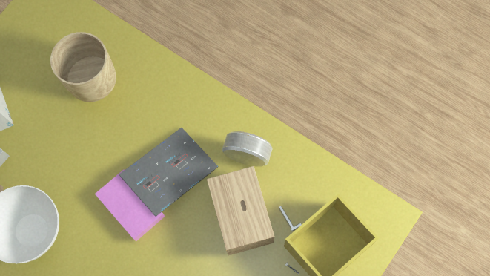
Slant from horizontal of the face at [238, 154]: 90 deg
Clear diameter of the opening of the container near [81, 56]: 0.096 m
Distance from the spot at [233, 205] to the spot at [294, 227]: 0.124 m
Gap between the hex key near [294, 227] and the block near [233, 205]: 0.025 m
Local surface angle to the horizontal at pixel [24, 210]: 47 deg
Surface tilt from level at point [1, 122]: 90 deg
